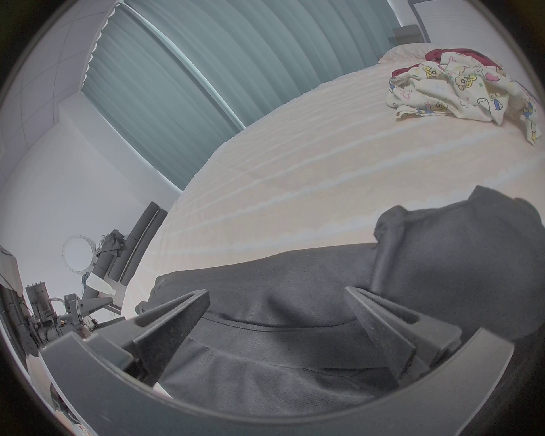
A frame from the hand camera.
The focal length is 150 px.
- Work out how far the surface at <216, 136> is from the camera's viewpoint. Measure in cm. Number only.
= 147.4
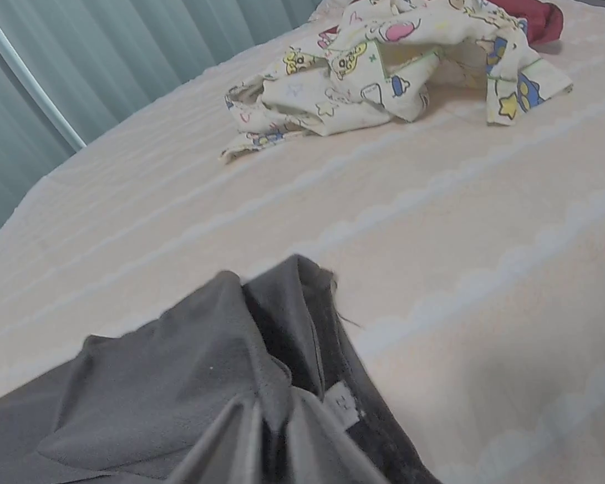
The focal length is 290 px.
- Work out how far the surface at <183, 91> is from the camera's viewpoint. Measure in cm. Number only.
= 85.5
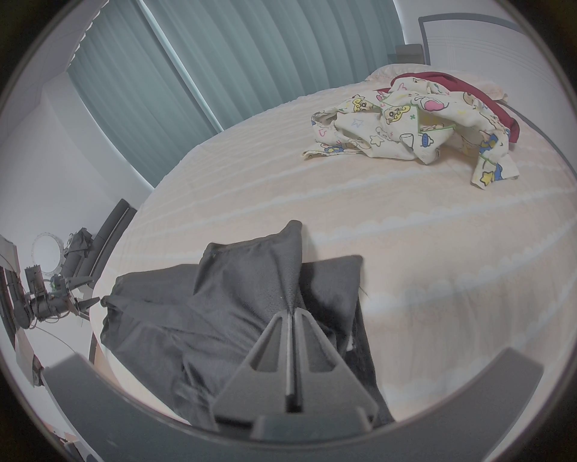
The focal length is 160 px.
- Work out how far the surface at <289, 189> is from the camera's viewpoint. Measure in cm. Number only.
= 24.8
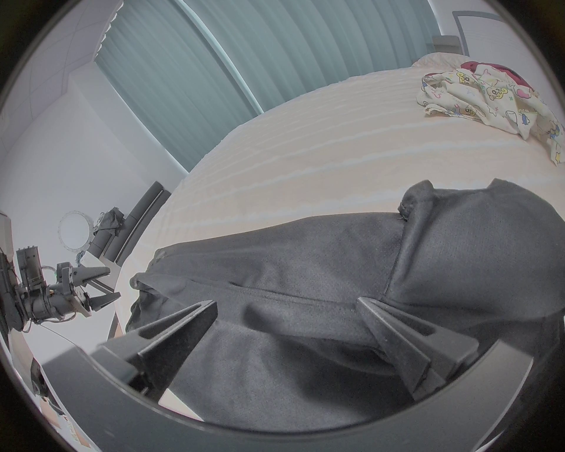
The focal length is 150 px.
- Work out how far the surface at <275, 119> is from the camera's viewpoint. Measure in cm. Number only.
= 59.5
